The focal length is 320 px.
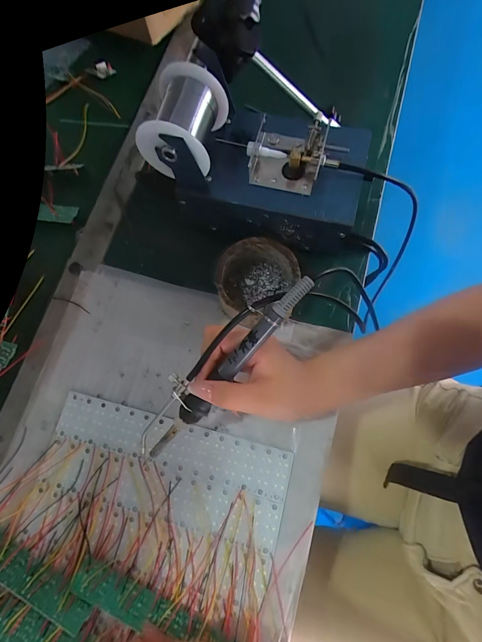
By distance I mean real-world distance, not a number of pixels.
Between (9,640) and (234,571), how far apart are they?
0.623 ft

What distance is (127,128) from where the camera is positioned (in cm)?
42.6

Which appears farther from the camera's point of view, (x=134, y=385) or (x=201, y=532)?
(x=134, y=385)

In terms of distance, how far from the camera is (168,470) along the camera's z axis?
317mm

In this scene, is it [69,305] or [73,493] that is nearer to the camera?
[73,493]

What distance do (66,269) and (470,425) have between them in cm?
52.0

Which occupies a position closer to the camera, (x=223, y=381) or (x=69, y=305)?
(x=223, y=381)

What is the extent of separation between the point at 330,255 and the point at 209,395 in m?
0.226

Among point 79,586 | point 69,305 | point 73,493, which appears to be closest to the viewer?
point 79,586

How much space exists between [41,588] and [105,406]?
157 millimetres

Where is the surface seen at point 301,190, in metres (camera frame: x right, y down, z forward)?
(0.058, -0.126, 0.311)

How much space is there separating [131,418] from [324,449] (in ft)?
0.646

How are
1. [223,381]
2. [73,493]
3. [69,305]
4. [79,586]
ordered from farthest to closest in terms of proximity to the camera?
[69,305]
[73,493]
[79,586]
[223,381]

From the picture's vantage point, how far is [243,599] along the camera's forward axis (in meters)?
0.287

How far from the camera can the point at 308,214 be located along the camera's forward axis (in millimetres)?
306

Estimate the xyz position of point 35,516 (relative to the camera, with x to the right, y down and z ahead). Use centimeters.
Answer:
(-19.9, 18.9, 31.1)

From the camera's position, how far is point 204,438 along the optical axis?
323 millimetres

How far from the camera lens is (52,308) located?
371mm

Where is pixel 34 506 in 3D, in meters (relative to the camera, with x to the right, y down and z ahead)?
(-0.200, 0.180, 0.313)

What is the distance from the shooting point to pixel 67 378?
347 millimetres

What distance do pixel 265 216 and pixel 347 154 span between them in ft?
0.312

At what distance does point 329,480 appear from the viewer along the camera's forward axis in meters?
0.432

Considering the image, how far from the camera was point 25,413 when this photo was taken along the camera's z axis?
0.344m
